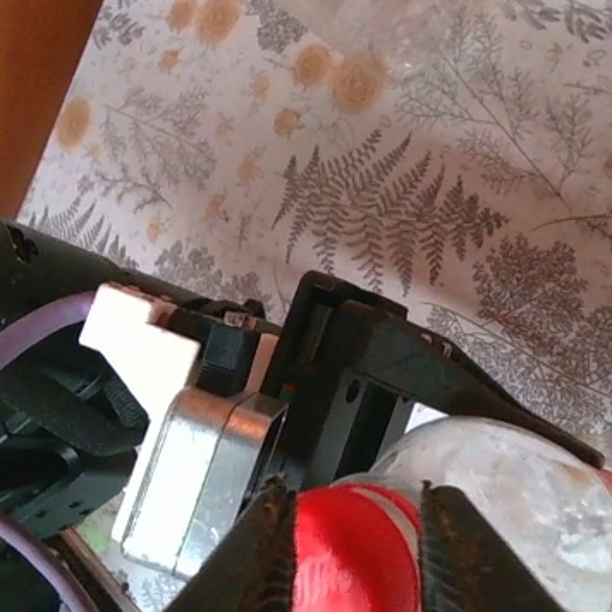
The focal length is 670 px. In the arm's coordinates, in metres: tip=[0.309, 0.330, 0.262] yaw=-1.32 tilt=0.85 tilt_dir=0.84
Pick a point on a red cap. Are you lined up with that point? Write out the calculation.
Red cap: at (358, 592)
Spot straight below the gripper: (416, 508)
Offset right in the picture ≈ -0.005 m
Offset up in the picture ≈ -0.011 m
Picture right, in the arm's axes = (cos(yaw), sin(yaw)) = (cos(-1.32), sin(-1.32)) = (0.248, -0.969)
Picture up, in the arm's axes = (-sin(yaw), cos(yaw)) = (0.969, 0.248)
Move = offset right × picture right + offset up × picture up = -0.005 × (0.248, -0.969) + (-0.011) × (0.969, 0.248) = (-0.012, 0.002) m
Goal = tip + move = (0.309, 0.330) + (-0.012, 0.002) = (0.297, 0.332) m
Distance to move = √((-0.012)² + 0.002²) = 0.012 m
Lined up (within 0.02 m)? 0.012 < 0.02, so yes
